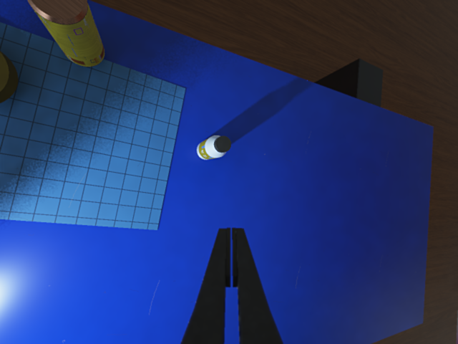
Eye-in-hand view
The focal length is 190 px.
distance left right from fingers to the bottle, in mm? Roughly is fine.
left by 31
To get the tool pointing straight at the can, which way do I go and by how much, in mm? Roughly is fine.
left by 223 and up by 170
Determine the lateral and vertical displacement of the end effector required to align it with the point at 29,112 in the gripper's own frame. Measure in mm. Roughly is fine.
left by 349 and up by 58
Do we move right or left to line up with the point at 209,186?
left
